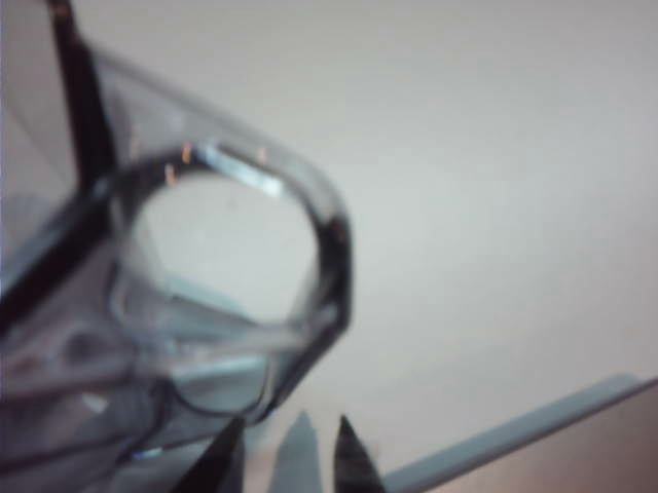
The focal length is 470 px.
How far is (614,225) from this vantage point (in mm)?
184

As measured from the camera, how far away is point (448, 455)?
133 mm

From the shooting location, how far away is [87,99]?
0.169 meters

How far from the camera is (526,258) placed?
0.170 meters

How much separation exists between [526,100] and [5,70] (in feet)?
0.686

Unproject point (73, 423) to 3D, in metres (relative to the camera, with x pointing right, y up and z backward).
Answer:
(-0.066, -0.044, -0.118)

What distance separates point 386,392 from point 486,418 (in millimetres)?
31

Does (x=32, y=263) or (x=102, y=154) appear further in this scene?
(x=102, y=154)

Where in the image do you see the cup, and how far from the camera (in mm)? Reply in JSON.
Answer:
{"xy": [225, 247], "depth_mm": 154}

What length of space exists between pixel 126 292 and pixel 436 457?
0.101 metres

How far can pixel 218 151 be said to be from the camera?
171 mm

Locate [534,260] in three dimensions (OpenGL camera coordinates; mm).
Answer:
(71, -5, -170)

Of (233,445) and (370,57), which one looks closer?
(233,445)

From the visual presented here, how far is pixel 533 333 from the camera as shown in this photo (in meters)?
0.156

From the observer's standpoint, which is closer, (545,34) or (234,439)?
(234,439)

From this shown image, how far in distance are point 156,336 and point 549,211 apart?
0.148 m

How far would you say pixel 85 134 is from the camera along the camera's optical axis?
0.161m

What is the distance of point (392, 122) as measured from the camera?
7.57 inches
